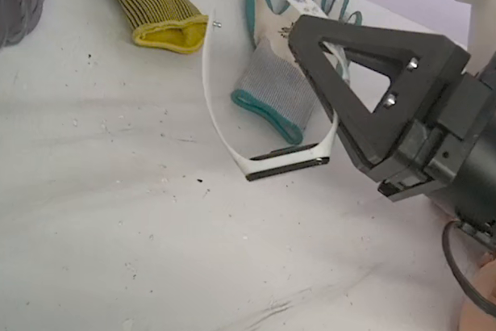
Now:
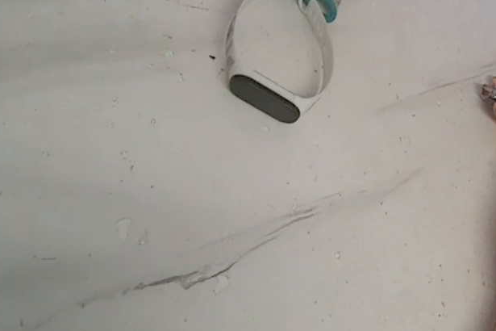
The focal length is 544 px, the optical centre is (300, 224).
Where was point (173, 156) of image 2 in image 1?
[169, 264]
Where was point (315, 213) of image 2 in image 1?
[289, 306]
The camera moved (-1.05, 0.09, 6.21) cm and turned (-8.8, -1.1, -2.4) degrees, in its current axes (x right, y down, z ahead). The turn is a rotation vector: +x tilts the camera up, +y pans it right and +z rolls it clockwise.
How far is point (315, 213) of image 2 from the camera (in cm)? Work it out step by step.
Same point in image 1: (289, 306)
Lens distortion: small, but non-square pixels can throw off triangulation
Depth ≈ 32.9 cm
